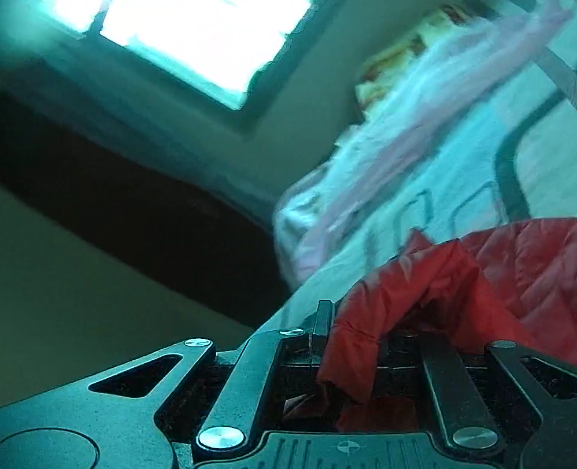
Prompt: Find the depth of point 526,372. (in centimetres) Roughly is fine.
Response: 7 cm

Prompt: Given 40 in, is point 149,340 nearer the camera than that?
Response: no

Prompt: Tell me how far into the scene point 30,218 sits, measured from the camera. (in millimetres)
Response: 2484 mm

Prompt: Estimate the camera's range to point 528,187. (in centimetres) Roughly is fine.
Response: 34 cm

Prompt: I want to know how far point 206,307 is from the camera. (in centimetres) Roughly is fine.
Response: 276 cm

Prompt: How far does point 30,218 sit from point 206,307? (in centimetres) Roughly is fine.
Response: 132 cm

